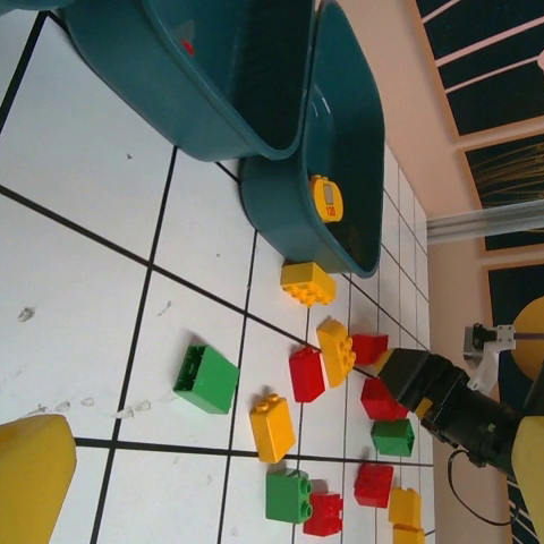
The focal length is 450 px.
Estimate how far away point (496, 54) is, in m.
0.576
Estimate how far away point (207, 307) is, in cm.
30.7
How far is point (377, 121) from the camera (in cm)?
50.0
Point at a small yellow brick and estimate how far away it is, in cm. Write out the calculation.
Position in the image: (404, 512)
Endpoints: (389, 508), (421, 508)
Apparent size = 421 - 389 = 32 px
Physical size: about 4.0 cm
Distance = focal length * physical size / apparent size = 450 * 4.0 / 32 = 56.2 cm
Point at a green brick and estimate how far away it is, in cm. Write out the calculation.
Position in the image: (206, 380)
Endpoints: (198, 407), (217, 353)
Apparent size = sqrt((217 - 198)^2 + (407 - 353)^2) = 57 px
Physical size: about 3.5 cm
Distance = focal length * physical size / apparent size = 450 * 3.5 / 57 = 27.6 cm
